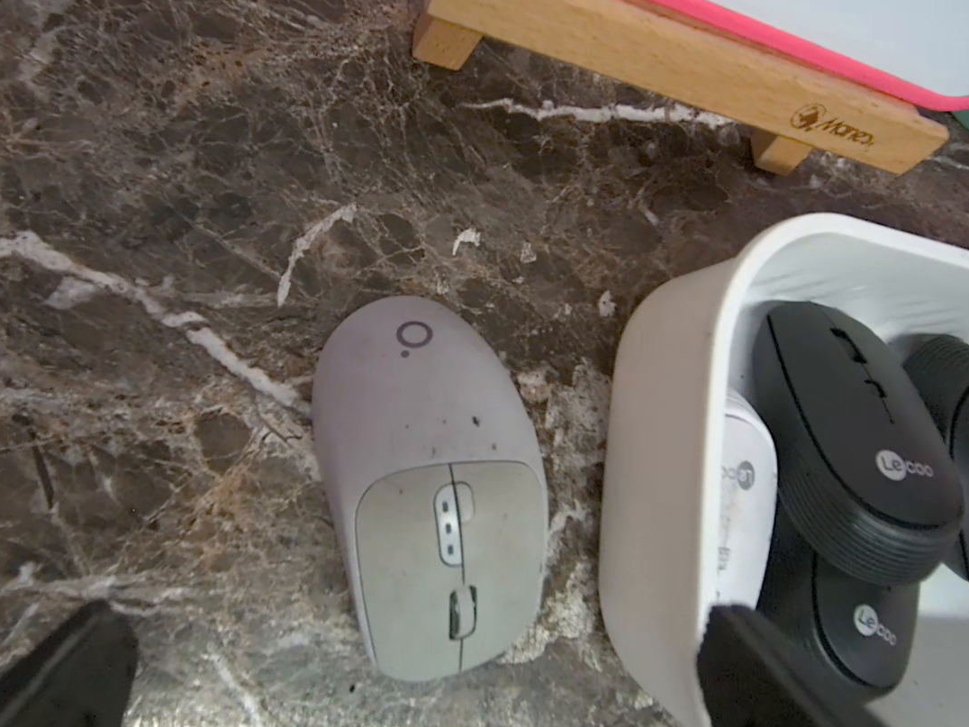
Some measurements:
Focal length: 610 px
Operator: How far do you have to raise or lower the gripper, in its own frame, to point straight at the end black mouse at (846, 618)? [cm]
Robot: 10.1 cm down.
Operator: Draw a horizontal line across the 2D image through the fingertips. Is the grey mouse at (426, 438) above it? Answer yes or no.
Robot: Yes.
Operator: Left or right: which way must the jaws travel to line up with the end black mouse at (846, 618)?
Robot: Right.
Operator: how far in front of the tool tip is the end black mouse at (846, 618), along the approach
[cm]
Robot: About 7.7 cm.
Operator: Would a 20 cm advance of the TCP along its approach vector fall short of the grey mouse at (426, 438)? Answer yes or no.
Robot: No.
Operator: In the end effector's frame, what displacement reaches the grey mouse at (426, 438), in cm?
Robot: 0.3 cm to the right, 2.1 cm down and 7.0 cm forward.
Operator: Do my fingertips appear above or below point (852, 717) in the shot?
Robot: Above.
